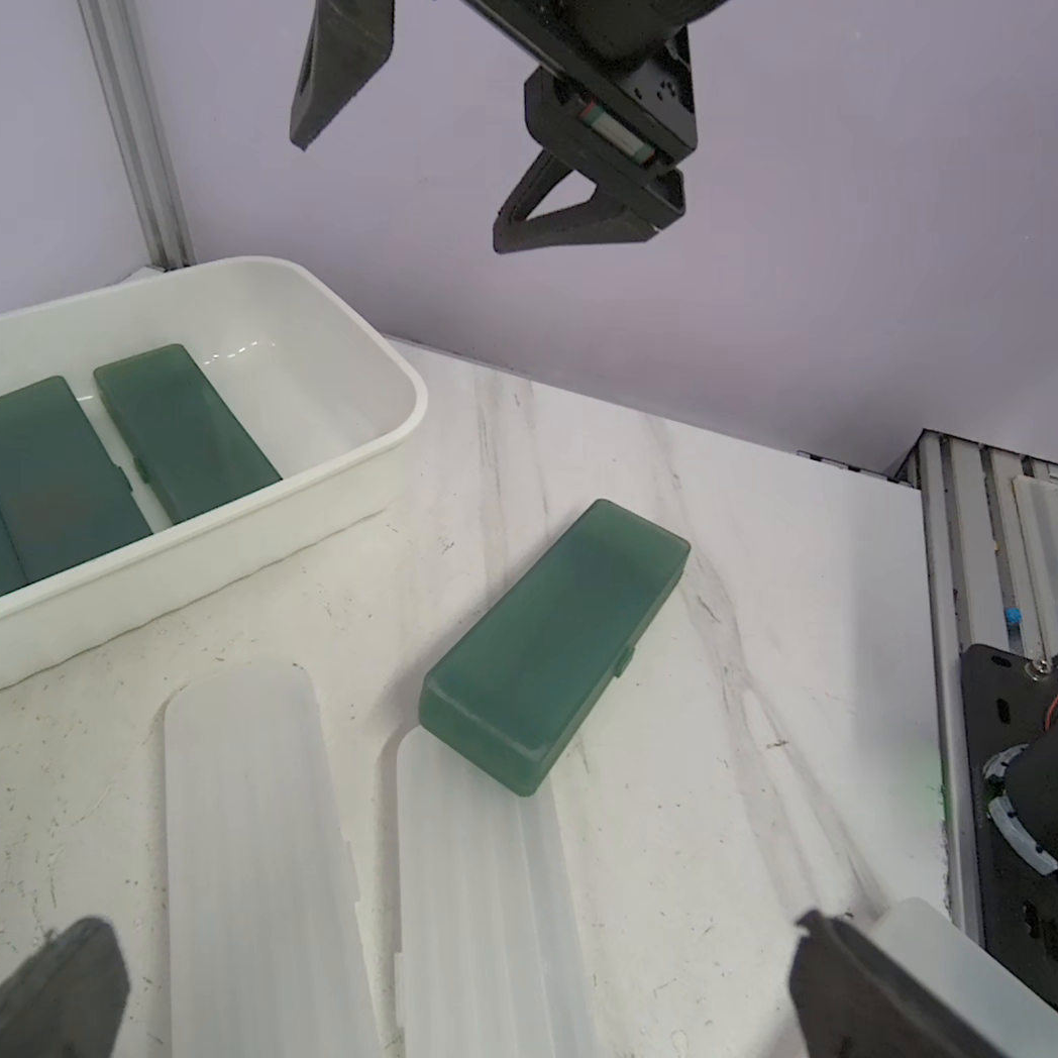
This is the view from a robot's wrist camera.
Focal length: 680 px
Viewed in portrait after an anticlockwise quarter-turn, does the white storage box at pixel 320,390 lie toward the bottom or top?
bottom
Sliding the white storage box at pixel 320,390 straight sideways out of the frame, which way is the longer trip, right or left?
right
